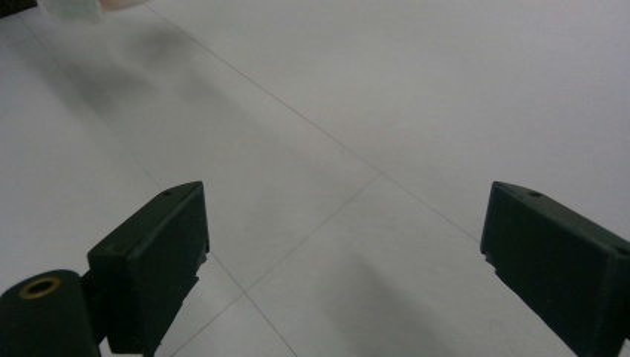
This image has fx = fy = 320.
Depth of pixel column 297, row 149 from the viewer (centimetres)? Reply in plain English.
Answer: About 19.2 centimeters from the camera.
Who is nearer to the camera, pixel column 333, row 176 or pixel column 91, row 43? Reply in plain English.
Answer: Pretty sure it's pixel column 333, row 176.
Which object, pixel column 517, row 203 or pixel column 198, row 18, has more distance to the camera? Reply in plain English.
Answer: Pixel column 198, row 18 is further.
